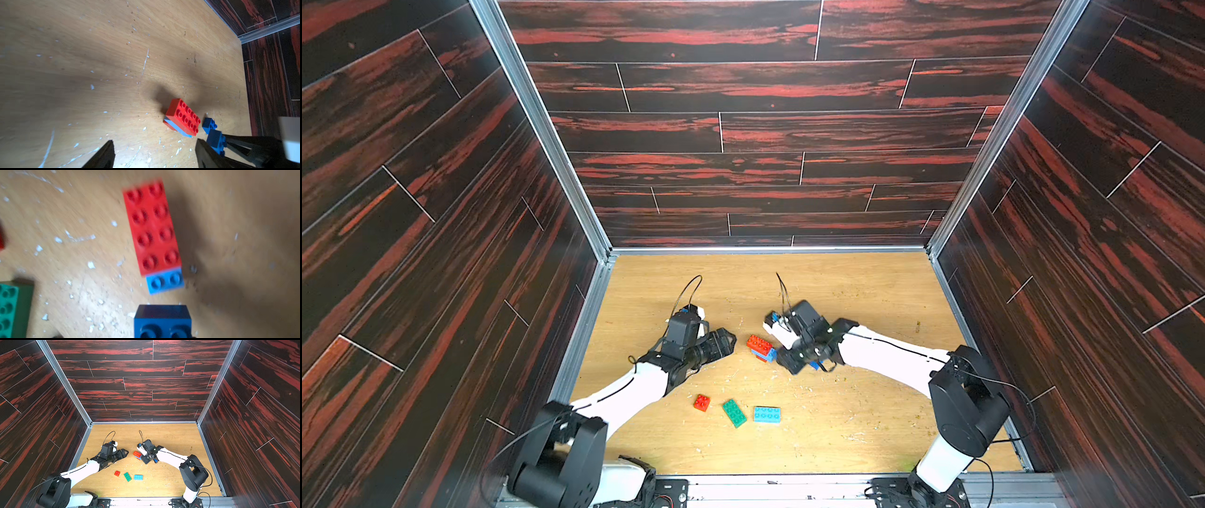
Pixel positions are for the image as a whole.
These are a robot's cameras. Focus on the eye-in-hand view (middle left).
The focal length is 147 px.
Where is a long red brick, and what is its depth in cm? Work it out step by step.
Position in the image: (152, 227)
Endpoints: (142, 184), (161, 270)
Span in pixels = sqrt((161 - 142)^2 + (270 - 184)^2) = 88 px
Actual span ≈ 6.2 cm
Depth = focal length * actual span / span in pixels = 147 * 6.2 / 88 = 10.4 cm
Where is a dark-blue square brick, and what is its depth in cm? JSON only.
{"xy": [162, 333], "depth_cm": 8.2}
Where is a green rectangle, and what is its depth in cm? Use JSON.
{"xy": [5, 315], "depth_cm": 15.9}
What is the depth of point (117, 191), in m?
0.17
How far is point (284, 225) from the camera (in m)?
0.15
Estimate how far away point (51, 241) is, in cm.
17.5
